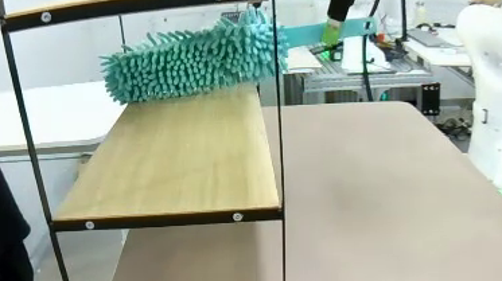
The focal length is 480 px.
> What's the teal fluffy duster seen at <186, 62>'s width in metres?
Approx. 0.094 m
